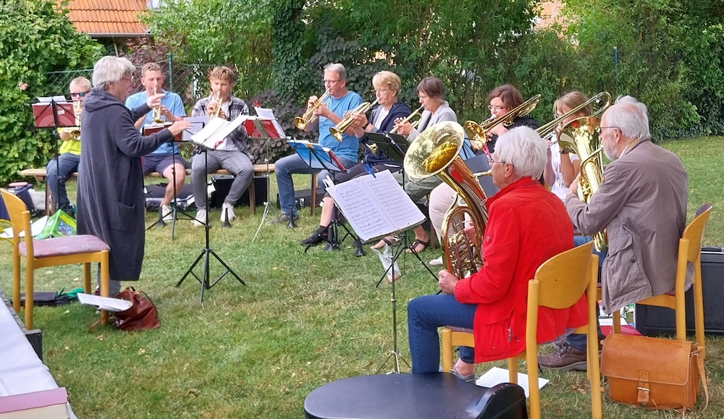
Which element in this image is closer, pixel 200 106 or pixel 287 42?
pixel 200 106

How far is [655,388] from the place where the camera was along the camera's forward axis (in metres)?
3.59

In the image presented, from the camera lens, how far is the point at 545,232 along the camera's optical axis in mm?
3166

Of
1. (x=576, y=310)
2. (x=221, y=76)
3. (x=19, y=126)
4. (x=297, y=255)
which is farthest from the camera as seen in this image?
(x=19, y=126)

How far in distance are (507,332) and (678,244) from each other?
1.13 m

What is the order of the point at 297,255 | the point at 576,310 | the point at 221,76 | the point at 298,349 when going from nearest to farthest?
the point at 576,310, the point at 298,349, the point at 297,255, the point at 221,76

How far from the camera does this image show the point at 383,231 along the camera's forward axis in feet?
12.3

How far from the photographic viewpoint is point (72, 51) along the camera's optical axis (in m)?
11.2

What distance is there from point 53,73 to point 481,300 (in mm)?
9429

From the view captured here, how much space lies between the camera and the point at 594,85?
45.8 feet

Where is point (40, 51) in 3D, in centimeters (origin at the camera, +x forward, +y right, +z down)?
(1080, -450, -221)

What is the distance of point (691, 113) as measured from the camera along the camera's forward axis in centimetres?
1540

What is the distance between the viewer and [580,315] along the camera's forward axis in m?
3.35

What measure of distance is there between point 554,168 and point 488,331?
2451 millimetres

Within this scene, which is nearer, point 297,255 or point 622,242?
point 622,242

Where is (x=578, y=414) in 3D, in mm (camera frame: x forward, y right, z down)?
(3662, 1025, 971)

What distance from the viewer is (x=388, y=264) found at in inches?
231

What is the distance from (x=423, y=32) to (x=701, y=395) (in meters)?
9.20

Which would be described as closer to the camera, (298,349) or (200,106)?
(298,349)

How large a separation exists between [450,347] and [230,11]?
984 centimetres

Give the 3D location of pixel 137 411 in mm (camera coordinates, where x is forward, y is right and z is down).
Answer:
(3797, -1105, 993)

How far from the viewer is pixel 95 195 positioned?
5.02m

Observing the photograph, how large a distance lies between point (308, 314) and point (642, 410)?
91.3 inches
